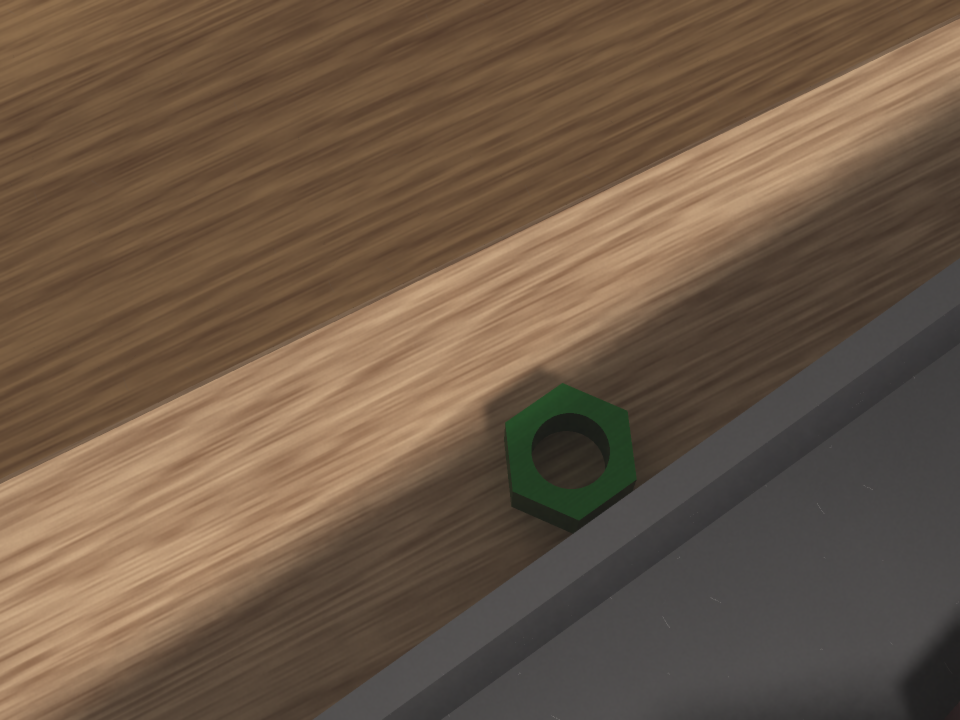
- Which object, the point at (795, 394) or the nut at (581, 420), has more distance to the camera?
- the nut at (581, 420)
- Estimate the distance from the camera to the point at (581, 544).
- 36.8cm
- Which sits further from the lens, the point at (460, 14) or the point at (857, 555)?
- the point at (460, 14)
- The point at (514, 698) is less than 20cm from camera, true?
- no
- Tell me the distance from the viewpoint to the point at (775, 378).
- 45.9cm
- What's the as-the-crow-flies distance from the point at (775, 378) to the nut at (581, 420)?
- 5.7cm
